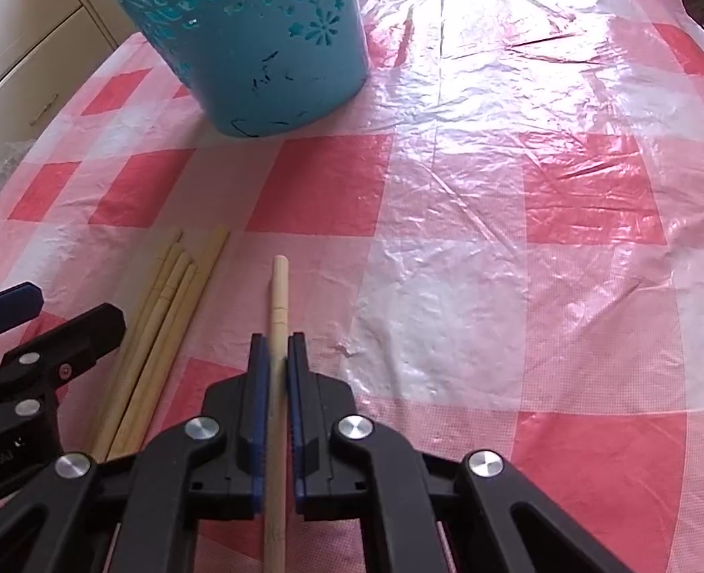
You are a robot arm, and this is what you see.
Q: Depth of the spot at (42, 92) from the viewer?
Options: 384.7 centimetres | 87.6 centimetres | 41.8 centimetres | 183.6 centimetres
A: 87.6 centimetres
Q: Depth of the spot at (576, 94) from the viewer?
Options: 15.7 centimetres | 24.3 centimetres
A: 15.7 centimetres
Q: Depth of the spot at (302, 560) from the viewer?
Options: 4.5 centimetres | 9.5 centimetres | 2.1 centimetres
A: 9.5 centimetres
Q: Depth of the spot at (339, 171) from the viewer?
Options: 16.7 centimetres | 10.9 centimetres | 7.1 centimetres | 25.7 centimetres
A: 16.7 centimetres
